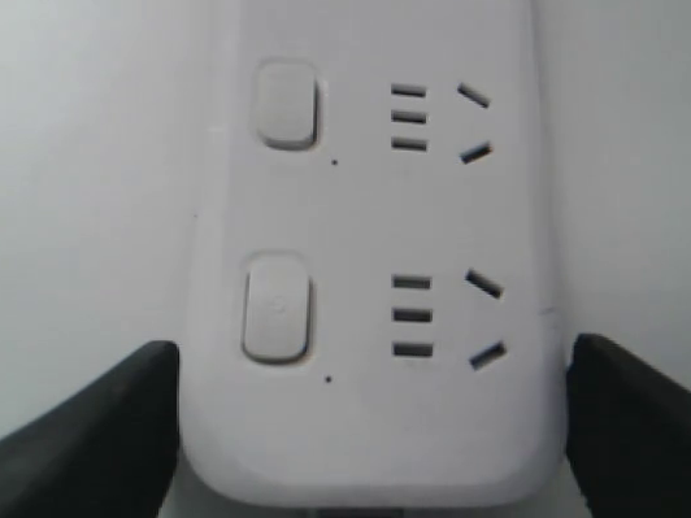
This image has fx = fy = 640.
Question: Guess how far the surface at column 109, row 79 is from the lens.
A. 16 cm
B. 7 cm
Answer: A.

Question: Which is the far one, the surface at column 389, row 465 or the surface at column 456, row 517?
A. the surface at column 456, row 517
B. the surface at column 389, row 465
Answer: A.

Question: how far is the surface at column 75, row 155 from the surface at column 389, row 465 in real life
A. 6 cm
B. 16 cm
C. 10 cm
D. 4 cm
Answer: C.

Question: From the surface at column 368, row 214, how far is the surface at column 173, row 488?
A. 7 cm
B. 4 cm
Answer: A.

